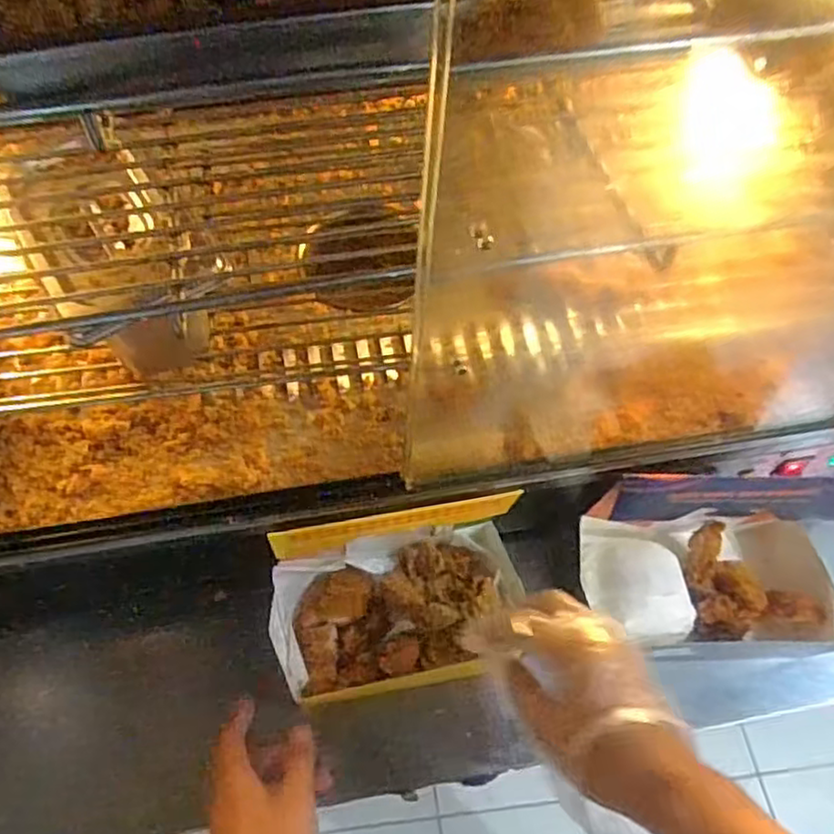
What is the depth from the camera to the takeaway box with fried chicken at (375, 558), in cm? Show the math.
Opposite edges: (268, 625), (522, 581)
Physical span parallel to the image plane ~ 20.7 cm
Apparent span = sqrt((522 - 268)**2 + (625 - 581)**2) = 258 px
Focal length ~ 690 px
Distance = focal length * physical span / apparent span = 690 * 20.7 / 258 = 55.4 cm
